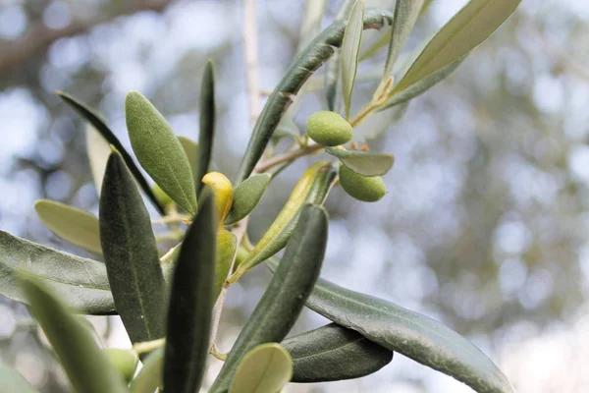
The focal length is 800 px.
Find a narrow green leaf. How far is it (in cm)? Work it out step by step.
Location: (132, 254)
Opposite edges: (112, 154), (147, 339)
Span in pixels = sqrt((147 - 112)^2 + (339 - 154)^2) = 188 px
Real span: about 4.8 cm
Depth = focal length * real span / span in pixels = 800 * 4.8 / 188 = 20.4 cm
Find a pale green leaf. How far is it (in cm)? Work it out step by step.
Location: (159, 150)
Opposite edges: (129, 93), (193, 213)
Span in pixels = sqrt((193 - 129)^2 + (213 - 93)^2) = 136 px
Real span: about 3.9 cm
Depth = focal length * real span / span in pixels = 800 * 3.9 / 136 = 22.9 cm
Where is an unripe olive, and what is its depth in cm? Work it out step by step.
Location: (361, 185)
Opposite edges: (340, 176), (384, 195)
Span in pixels = sqrt((384 - 340)^2 + (195 - 176)^2) = 48 px
Real span: about 1.5 cm
Depth = focal length * real span / span in pixels = 800 * 1.5 / 48 = 25.0 cm
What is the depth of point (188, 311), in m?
0.18
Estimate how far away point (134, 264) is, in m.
0.20
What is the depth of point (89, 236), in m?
0.30
